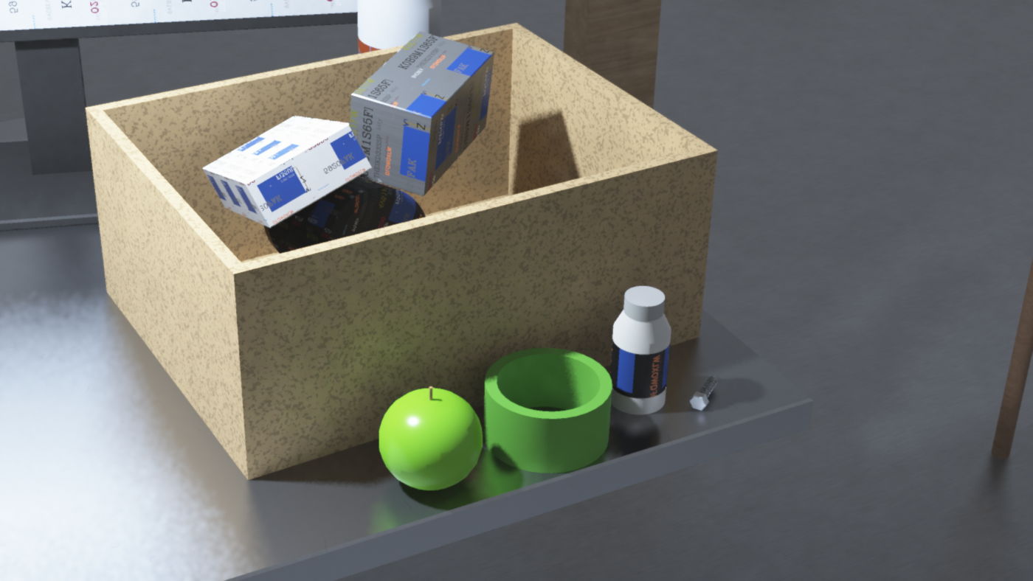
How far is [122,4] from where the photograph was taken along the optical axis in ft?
4.851

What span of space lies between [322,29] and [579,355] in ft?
9.453

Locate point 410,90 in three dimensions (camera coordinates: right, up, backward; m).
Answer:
(-0.083, 0.158, -1.294)

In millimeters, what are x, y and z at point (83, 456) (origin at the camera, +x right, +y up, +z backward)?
(-314, -121, -1191)

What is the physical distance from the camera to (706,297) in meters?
2.936

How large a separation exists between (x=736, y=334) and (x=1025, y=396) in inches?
19.07

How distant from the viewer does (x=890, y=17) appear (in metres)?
4.161

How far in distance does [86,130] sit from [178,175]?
0.222 metres

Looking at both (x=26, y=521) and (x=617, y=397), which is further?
(x=617, y=397)

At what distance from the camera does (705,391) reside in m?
1.269

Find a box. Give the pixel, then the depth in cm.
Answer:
(422, 110), 126.9 cm

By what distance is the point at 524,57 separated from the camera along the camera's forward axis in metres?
1.471

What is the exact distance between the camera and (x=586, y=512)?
2.397m

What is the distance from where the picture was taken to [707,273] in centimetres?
301.1

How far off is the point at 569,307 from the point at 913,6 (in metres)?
3.217

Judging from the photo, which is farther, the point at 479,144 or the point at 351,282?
the point at 479,144

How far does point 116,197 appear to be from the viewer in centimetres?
129.2
